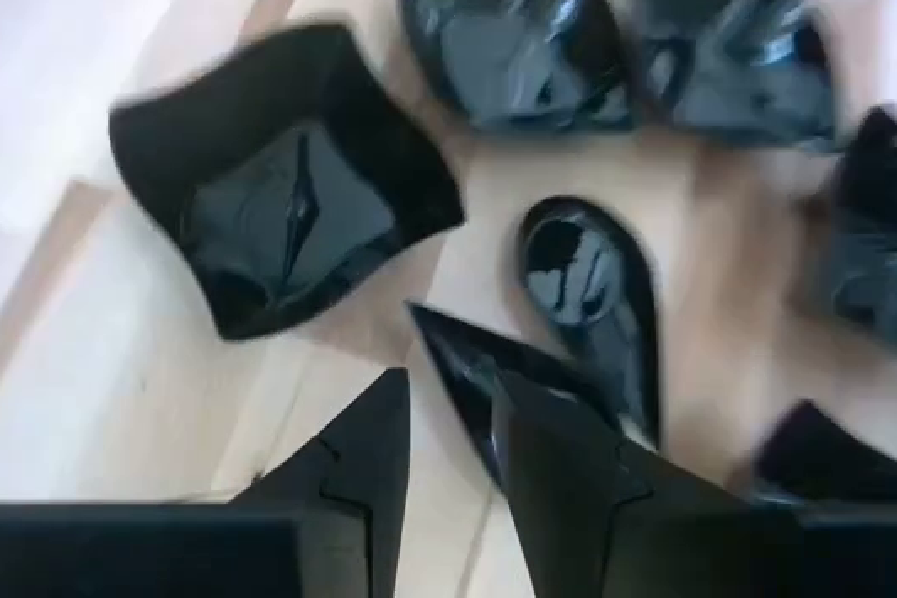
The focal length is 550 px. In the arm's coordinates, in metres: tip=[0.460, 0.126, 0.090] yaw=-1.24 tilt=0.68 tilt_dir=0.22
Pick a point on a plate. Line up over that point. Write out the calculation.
Plate: pixel (434, 325)
Going straight down, the gripper lands at: (409, 422)
Offset right in the picture ≈ 0.006 m
Offset up in the picture ≈ 0.029 m
Picture right, in the arm's axes = (cos(yaw), sin(yaw)) = (cos(-1.24), sin(-1.24)) = (0.325, -0.946)
Picture up, in the arm's axes = (-sin(yaw), cos(yaw)) = (0.946, 0.325)
Move = offset right · picture right + offset up · picture up = 0.006 · (0.325, -0.946) + 0.029 · (0.946, 0.325) = (0.029, 0.004) m
Goal = tip + move = (0.460, 0.126) + (0.029, 0.004) = (0.489, 0.130) m
Length of the move = √(0.029² + 0.004²) = 0.029 m
Lined up already (within 0.02 m)? 0.029 ≥ 0.02, so no
